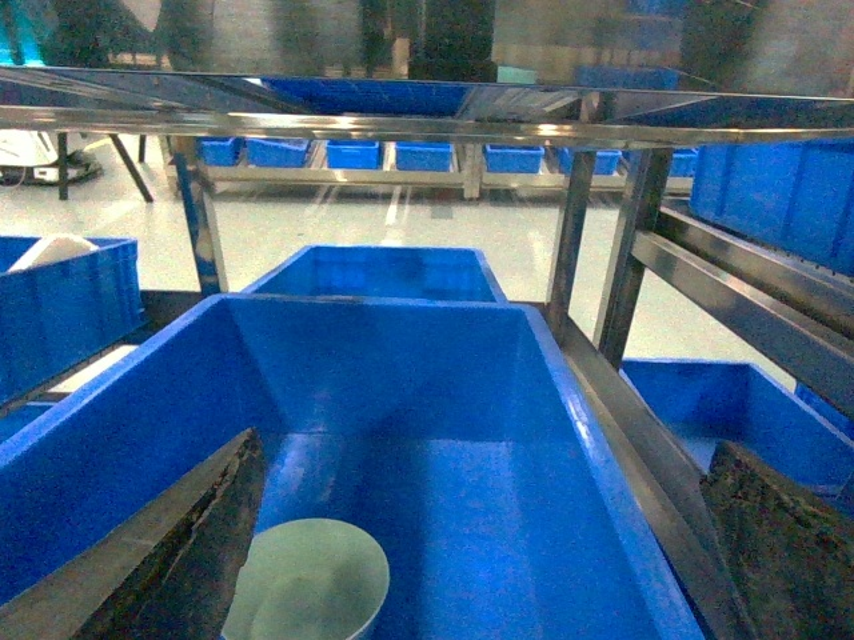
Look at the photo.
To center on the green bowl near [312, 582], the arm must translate left.
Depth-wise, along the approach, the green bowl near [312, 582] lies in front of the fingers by 190 mm.
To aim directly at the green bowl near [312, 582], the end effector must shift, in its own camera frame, down.
